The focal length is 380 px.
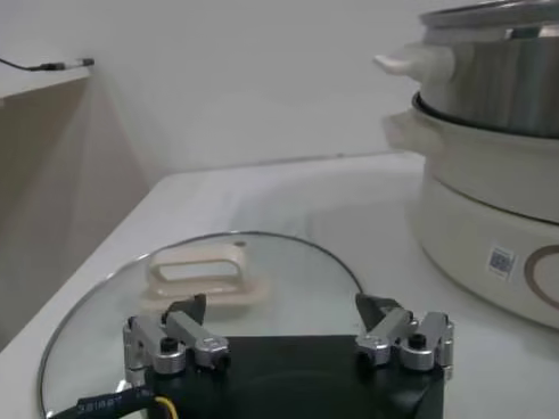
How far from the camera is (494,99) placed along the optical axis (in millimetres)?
247

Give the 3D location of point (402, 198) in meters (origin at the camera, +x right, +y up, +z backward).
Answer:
(0.162, 0.014, -0.505)

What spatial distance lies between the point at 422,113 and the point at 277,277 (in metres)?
0.199

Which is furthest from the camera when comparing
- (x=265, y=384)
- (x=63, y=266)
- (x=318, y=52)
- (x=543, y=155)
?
(x=63, y=266)

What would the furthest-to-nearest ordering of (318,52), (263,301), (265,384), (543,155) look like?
1. (318,52)
2. (263,301)
3. (543,155)
4. (265,384)

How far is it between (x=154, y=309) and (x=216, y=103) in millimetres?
428

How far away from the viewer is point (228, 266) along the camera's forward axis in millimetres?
330

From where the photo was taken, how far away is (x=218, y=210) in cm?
54.0

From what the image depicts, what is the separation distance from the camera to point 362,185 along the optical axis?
56.2 centimetres

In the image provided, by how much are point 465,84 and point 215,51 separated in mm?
456

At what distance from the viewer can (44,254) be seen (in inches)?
31.84

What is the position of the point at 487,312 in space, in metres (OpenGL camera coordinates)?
(0.168, -0.083, -0.307)

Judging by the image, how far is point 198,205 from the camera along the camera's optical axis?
0.560 m

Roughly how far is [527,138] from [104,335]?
357 mm

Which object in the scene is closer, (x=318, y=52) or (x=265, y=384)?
(x=265, y=384)

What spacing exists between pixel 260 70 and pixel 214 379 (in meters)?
0.566

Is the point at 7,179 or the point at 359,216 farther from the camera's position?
the point at 7,179

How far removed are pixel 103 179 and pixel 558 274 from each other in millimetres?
719

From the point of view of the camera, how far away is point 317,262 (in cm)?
38.9

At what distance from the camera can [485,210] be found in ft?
0.923

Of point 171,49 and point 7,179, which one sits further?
point 7,179

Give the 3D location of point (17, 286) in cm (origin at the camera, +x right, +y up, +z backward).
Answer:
(-62.6, -18.3, -85.4)

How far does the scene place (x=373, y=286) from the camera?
352 mm
